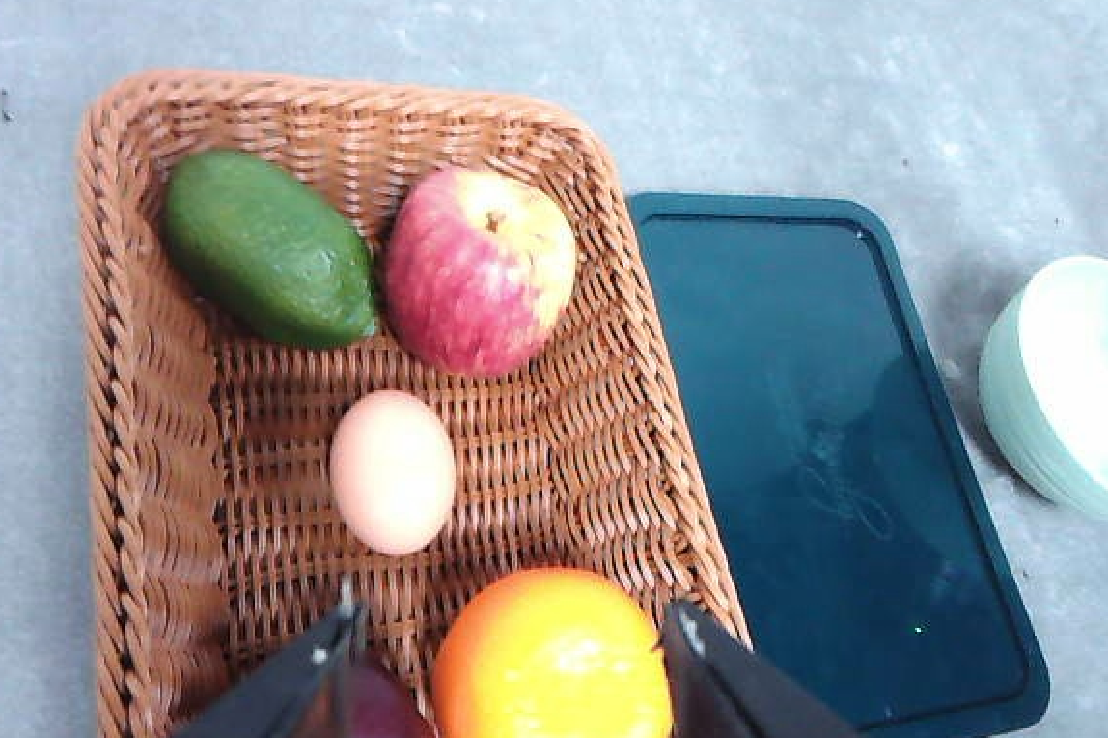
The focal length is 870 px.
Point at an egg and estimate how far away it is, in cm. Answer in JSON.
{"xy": [392, 458], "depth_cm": 29.6}
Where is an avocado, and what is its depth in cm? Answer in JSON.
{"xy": [255, 236], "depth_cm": 29.6}
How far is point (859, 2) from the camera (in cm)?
56.6
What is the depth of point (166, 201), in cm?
30.3
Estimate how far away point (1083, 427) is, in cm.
47.8
